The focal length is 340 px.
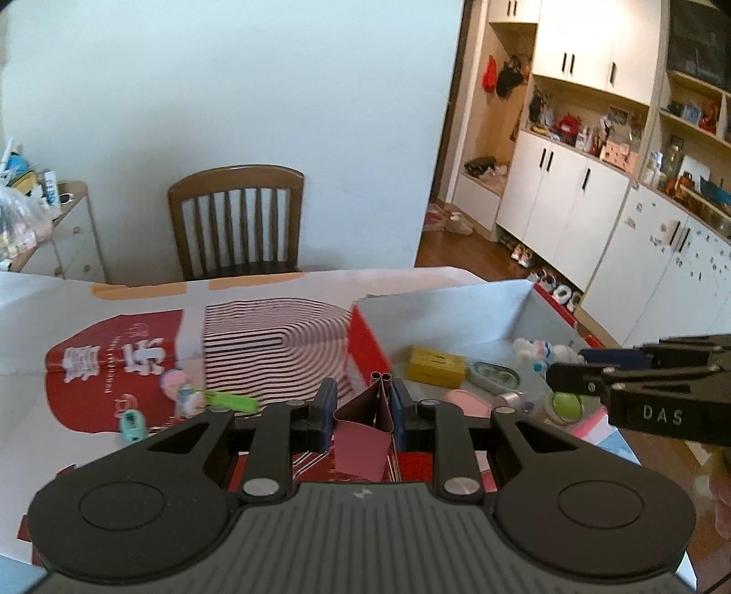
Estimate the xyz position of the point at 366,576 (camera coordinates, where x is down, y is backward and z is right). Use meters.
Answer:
(0.040, -0.039, 0.001)

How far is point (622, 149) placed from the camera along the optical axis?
152.1cm

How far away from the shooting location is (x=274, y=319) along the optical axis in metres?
0.472

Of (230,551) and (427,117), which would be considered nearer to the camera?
(230,551)

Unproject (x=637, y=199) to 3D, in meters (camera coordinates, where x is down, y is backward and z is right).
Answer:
(-0.591, -1.393, 1.550)

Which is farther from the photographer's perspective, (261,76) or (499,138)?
(499,138)

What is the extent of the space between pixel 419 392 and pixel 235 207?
96.4 cm

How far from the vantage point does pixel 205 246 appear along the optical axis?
3.627 feet

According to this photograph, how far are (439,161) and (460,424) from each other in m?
3.290

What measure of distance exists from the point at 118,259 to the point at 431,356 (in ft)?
3.897

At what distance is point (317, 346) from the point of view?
44.9cm

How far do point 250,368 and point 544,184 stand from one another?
2340 mm

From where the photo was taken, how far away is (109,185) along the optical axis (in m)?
0.868

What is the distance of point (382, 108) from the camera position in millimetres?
1056

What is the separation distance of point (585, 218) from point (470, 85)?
159.6cm

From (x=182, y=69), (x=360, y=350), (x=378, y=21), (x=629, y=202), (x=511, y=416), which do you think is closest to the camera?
(x=511, y=416)

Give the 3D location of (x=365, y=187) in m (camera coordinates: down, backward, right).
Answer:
(-0.440, -1.234, 0.011)

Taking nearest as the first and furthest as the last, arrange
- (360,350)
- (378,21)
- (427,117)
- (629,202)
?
1. (360,350)
2. (378,21)
3. (427,117)
4. (629,202)

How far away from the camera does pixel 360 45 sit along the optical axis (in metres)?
0.893

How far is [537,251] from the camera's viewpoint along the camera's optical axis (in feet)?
7.299

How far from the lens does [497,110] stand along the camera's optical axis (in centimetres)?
259.6

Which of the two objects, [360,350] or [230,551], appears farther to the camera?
[360,350]

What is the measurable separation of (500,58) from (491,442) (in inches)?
132.28
